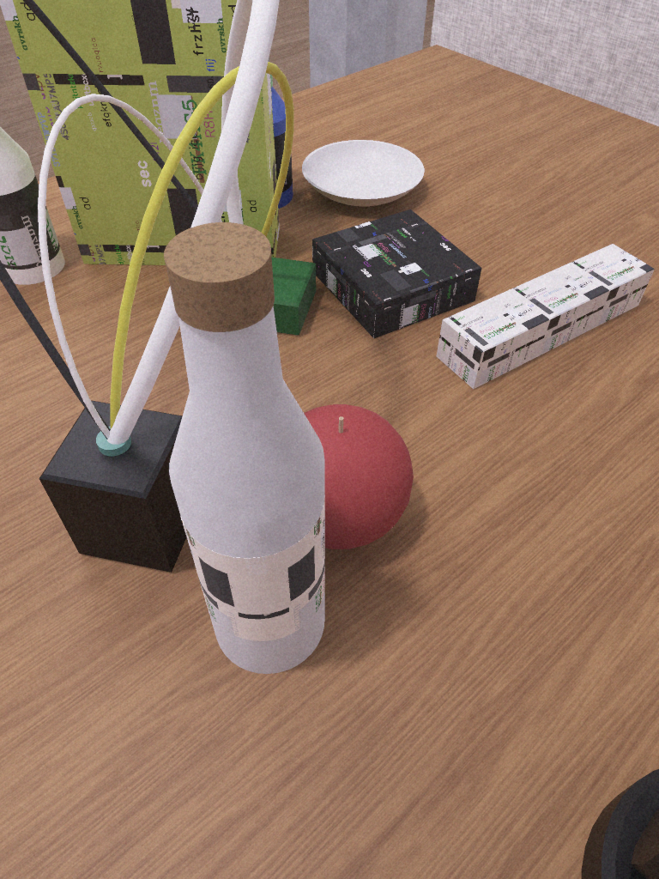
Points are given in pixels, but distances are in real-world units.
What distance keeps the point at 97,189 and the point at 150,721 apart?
405 mm

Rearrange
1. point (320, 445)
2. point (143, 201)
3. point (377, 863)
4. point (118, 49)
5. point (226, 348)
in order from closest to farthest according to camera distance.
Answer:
1. point (226, 348)
2. point (320, 445)
3. point (377, 863)
4. point (118, 49)
5. point (143, 201)

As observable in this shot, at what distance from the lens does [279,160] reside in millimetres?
606

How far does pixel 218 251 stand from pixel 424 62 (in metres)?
0.859

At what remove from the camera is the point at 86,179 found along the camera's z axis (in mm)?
518

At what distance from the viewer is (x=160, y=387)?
0.477 m

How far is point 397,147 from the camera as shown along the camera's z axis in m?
0.676

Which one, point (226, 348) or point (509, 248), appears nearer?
point (226, 348)

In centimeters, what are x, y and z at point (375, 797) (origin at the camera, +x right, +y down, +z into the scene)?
(2.1, 16.5, 30.2)

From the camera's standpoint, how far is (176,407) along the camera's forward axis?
464 millimetres

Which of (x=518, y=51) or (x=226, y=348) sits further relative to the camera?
(x=518, y=51)

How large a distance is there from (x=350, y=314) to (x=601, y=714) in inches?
13.27

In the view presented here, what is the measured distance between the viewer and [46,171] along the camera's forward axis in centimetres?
28.5

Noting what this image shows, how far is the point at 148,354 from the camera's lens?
0.973 feet

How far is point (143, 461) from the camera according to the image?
33.5cm

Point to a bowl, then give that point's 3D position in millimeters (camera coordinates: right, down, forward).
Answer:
[362, 172], at (34, -278, 682)

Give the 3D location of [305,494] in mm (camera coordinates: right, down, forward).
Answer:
(-9, 20, 242)

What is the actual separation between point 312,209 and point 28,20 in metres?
0.280
